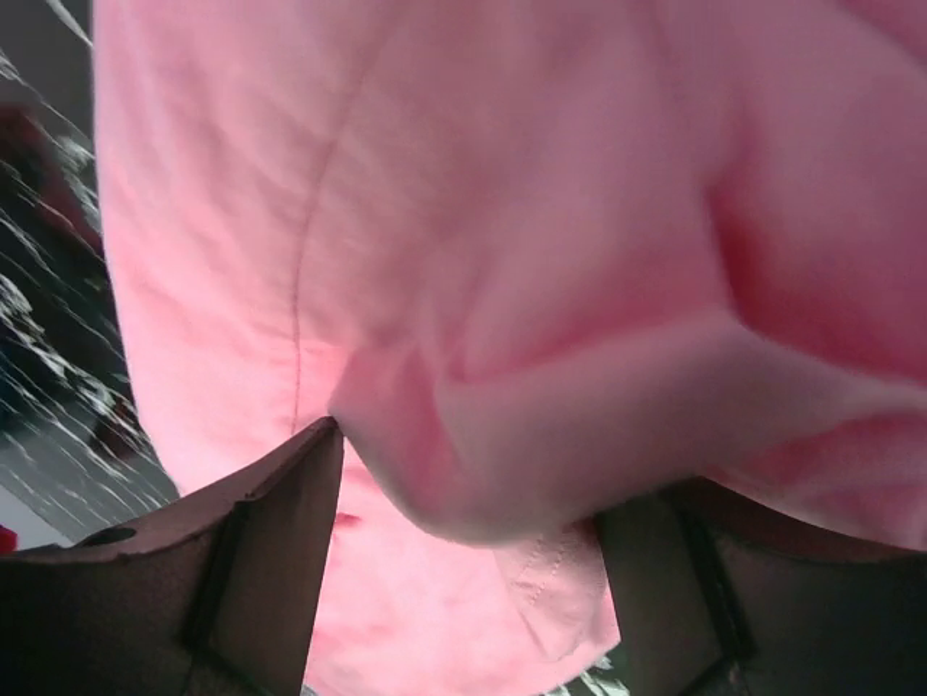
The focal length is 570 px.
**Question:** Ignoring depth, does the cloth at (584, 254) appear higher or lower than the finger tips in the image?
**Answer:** Higher

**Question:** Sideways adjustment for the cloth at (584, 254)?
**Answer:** Right: 2.3 cm

